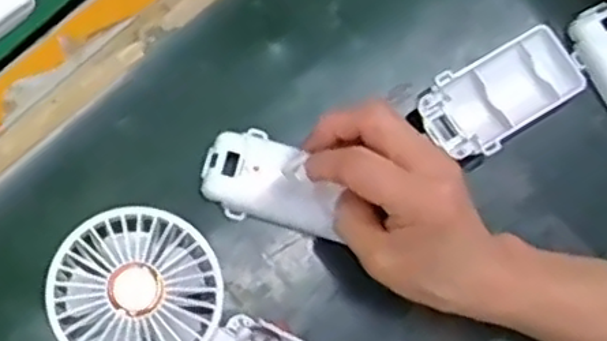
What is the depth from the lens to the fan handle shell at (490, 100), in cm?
45.7
